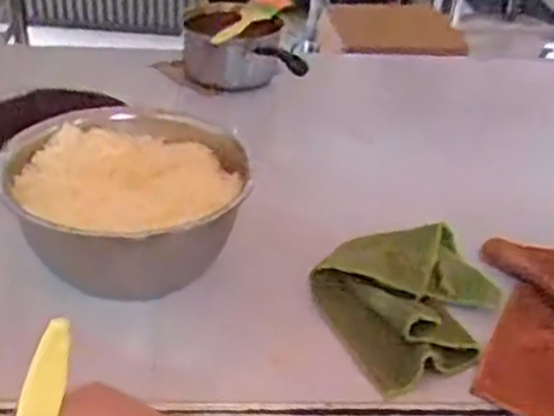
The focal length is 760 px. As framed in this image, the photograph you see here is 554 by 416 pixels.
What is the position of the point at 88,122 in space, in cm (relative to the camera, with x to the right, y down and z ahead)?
(-20.6, -9.3, 83.2)

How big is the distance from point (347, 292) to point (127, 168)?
278 mm

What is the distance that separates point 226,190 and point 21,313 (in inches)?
9.01

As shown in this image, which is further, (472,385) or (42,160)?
(42,160)

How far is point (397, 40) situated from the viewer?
6.193 feet

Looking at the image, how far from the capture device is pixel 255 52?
113.8cm

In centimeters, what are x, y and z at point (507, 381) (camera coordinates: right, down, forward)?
(20.5, 15.5, 67.9)

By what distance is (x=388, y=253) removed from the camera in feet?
2.492

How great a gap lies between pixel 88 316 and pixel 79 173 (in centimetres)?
15.4

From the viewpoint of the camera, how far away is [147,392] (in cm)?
70.7

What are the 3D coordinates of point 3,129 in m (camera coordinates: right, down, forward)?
(-0.344, -0.098, 0.954)

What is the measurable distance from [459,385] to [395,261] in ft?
0.462

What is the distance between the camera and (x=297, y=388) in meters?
0.721

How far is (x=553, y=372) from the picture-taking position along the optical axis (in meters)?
0.689

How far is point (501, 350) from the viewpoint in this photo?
2.292 feet

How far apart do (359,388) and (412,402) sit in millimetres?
63

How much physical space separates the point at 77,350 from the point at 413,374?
1.024ft

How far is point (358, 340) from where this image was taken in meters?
0.694

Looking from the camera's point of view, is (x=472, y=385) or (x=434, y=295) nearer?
(x=472, y=385)

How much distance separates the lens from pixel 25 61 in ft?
4.182
